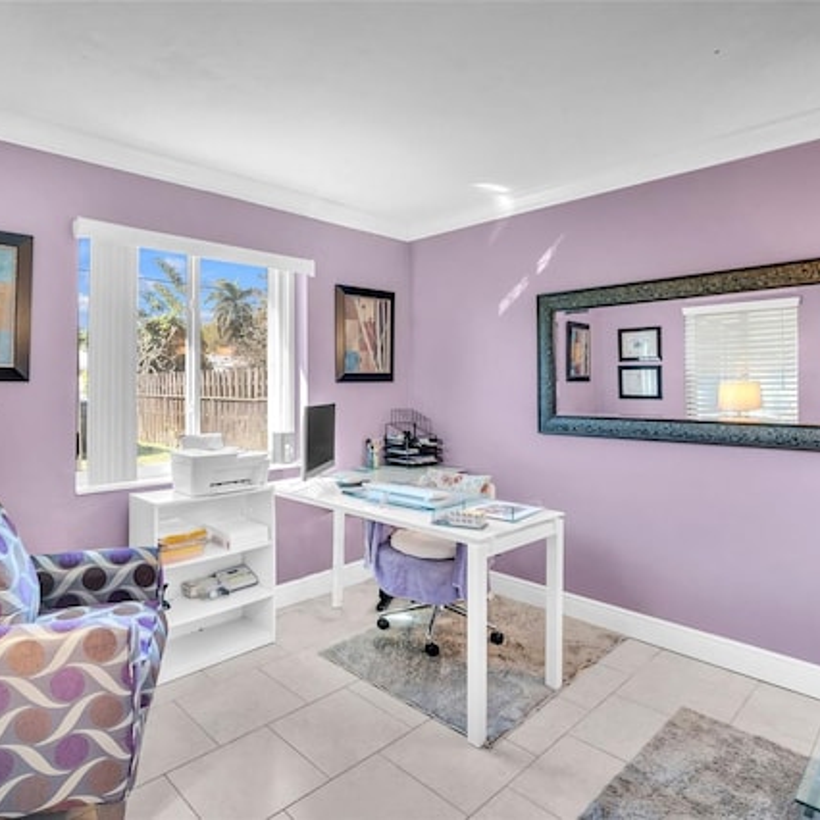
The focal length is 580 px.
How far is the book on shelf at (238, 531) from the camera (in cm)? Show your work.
Edges: (210, 534), (269, 531)
True span ≈ 31.8 cm
Apparent span = √((269 - 210)² + (534 - 531)²) = 59 px
Distance from the camera = focal length × true span / apparent span = 580 × 31.8 / 59 = 312.6 cm
